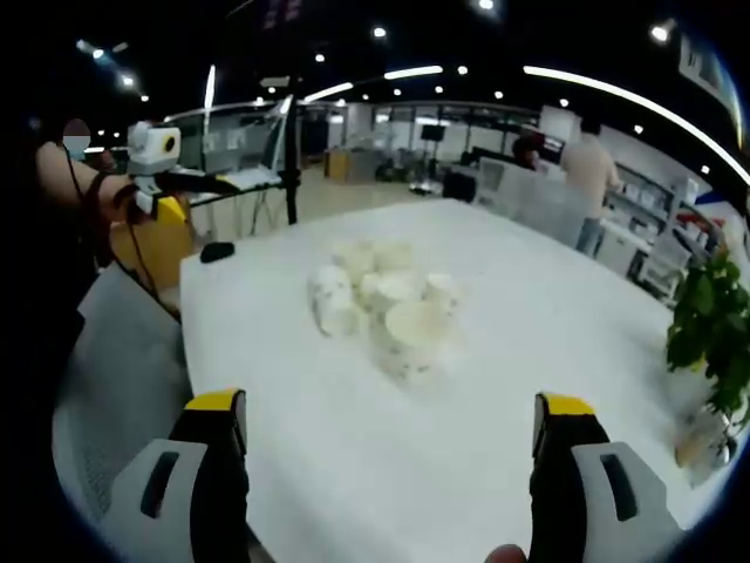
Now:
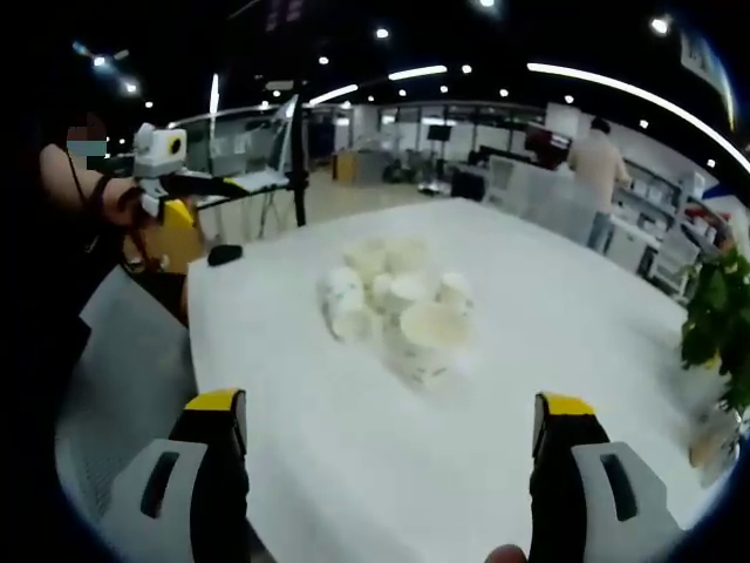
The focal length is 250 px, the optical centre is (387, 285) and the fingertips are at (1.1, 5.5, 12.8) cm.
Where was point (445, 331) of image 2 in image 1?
[430, 329]
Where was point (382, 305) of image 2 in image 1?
[370, 303]
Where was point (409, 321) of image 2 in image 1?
[394, 320]
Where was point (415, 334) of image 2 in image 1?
[400, 332]
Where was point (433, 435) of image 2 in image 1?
[418, 430]
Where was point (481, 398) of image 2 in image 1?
[465, 395]
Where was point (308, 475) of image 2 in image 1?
[299, 471]
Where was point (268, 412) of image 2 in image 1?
[264, 410]
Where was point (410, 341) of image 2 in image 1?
[396, 339]
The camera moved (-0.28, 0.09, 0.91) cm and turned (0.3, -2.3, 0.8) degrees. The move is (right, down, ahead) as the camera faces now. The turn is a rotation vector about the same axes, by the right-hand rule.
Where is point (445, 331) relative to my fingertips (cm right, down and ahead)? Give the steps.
Match in image 1: (430, 329)
Lens distortion: small
With the camera's turn undone = (430, 329) rotated by (-0.3, 2.3, -0.8) degrees = (441, 330)
Disparity in x = 441 - 445 = -4 px, too small to triangulate
Depth ~ 24.8 cm
Right of the camera ~ 6.0 cm
Down from the camera ~ 4.7 cm
From the fingertips = (right, down, depth) - fingertips = (6.0, 4.7, 24.8) - (1.1, 5.5, 12.8) = (4.9, -0.8, 12.0) cm
Between the fingers? no
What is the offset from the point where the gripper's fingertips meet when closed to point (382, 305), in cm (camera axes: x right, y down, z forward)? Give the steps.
Match in image 1: (370, 303)
Lens distortion: small
With the camera's turn undone = (370, 303) rotated by (-0.3, 2.3, -0.8) degrees = (380, 304)
Disparity in x = 380 - 382 = -2 px, too small to triangulate
Depth ~ 38.6 cm
Right of the camera = (x - centre x) * depth / focal length = (382 - 387) * 38.6 / 250 = -0.8 cm
Down from the camera = (y - centre y) * depth / focal length = (305 - 285) * 38.6 / 250 = 3.1 cm
From the fingertips = (right, down, depth) - fingertips = (-0.8, 3.1, 38.6) - (1.1, 5.5, 12.8) = (-1.9, -2.4, 25.8) cm
Between the fingers? no
